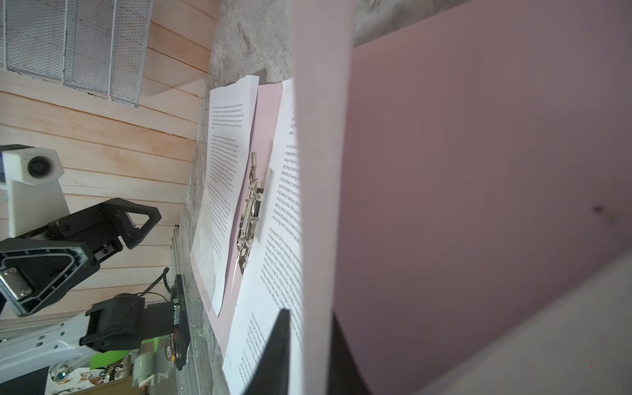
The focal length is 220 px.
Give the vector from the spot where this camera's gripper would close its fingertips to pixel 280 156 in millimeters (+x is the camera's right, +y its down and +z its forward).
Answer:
(-17, -83, 112)

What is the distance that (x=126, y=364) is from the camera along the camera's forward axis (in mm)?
709

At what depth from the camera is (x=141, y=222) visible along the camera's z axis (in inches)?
11.68

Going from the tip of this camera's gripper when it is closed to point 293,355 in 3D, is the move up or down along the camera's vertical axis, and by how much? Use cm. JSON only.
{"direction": "down", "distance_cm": 5.6}

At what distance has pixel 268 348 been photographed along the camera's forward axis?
7.1 cm

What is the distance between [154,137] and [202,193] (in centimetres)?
29.8

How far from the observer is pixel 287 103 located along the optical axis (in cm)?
20.8

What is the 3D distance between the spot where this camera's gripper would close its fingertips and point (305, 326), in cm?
5.8

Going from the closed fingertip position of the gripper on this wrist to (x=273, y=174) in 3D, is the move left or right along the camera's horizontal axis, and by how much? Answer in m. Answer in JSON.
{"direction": "left", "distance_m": 0.025}

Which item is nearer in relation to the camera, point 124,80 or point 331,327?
point 331,327

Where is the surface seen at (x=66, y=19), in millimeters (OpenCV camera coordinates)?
(-427, -300, 403)

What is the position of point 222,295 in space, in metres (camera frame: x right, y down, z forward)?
(-0.102, 0.125, 0.290)

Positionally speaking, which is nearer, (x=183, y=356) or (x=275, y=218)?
(x=275, y=218)

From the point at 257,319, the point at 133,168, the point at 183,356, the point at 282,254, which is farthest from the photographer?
the point at 133,168

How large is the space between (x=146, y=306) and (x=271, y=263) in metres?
0.424

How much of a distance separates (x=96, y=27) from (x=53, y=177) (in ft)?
1.204

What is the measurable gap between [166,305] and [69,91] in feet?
1.694

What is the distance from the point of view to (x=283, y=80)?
0.220 m

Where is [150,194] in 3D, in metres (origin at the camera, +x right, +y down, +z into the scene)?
(-0.456, 0.000, 0.672)

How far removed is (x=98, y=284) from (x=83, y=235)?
1.960 ft

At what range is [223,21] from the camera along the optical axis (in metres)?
0.479

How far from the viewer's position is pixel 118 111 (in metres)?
0.568

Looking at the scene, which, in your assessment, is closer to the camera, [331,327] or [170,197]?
[331,327]

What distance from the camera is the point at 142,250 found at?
0.713m

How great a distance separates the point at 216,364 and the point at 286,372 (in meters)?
0.286

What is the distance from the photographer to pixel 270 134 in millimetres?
229

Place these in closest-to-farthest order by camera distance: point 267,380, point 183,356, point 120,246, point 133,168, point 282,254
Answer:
point 267,380, point 282,254, point 120,246, point 183,356, point 133,168
